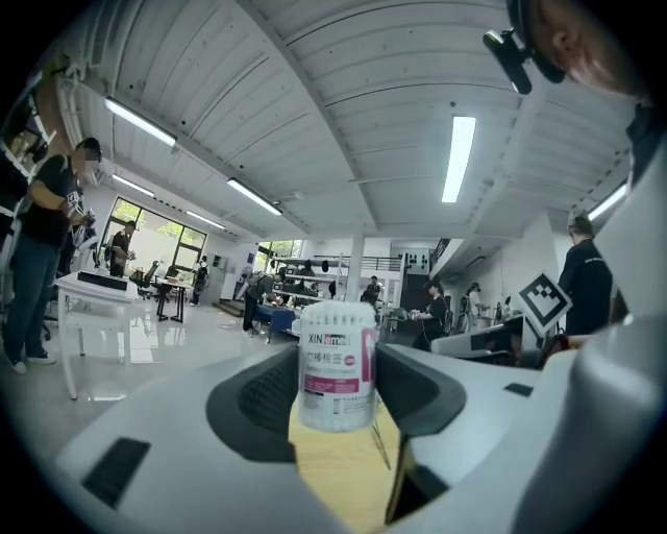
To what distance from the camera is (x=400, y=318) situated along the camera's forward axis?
4374 millimetres

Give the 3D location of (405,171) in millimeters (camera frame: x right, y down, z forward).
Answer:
(1006, -1357, 1879)

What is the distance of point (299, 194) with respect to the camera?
240.3cm

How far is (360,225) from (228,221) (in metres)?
3.63

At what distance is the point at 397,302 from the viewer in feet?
16.25

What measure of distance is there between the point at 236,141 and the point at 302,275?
2.75 m

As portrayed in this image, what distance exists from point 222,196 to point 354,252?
333.6cm

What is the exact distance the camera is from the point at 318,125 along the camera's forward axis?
1.41 m

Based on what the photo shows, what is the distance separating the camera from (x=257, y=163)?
6.766 ft

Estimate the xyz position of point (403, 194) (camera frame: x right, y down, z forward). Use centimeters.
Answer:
(116.8, -123.9, 235.4)

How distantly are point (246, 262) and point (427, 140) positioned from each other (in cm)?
611.1

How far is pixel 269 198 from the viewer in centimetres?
307.4

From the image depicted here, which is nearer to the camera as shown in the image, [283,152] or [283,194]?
[283,152]

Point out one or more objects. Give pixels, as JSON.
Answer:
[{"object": "container", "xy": [338, 364]}]

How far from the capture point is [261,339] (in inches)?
110.18

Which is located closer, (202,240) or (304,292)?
(304,292)

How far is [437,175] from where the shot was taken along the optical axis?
1.73 metres

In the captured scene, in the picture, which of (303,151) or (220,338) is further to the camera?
(220,338)
